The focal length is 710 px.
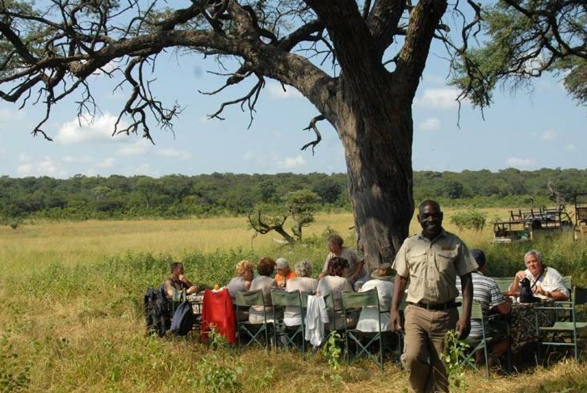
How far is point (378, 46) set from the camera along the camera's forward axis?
8297 millimetres

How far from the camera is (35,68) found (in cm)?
1004

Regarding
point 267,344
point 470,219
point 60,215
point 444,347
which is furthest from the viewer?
point 60,215

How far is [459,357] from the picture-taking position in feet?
18.8

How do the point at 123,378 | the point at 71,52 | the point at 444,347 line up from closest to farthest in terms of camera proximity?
the point at 444,347
the point at 123,378
the point at 71,52

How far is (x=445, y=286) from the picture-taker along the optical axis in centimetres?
470

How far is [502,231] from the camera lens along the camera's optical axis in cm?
1800

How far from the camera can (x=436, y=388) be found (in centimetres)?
472

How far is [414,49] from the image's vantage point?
803 cm

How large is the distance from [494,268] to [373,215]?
2.85 meters

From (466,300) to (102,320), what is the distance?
213 inches

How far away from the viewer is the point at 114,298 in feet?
32.7

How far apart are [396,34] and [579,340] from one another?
16.7 feet

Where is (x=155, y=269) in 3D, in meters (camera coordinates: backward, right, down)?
(-12.34, -2.39, 1.26)

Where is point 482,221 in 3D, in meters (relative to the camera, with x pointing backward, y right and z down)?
(-24.98, 6.67, 0.88)

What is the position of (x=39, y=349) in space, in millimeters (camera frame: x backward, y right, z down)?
(-6674, -2372, 1436)

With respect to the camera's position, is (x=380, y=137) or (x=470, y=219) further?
(x=470, y=219)

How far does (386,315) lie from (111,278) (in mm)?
5984

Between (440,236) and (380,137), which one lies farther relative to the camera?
(380,137)

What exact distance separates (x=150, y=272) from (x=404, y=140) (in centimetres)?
553

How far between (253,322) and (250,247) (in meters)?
11.8

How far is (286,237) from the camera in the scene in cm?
1853
